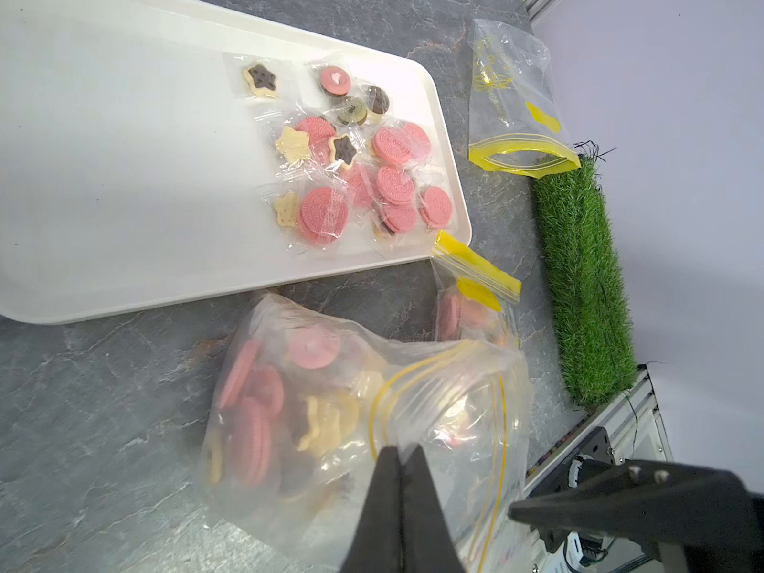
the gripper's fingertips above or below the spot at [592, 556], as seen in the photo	above
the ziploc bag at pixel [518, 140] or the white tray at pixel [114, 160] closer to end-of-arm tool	the white tray
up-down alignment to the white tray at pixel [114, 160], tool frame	up: 0.058 m
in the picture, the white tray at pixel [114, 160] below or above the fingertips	above
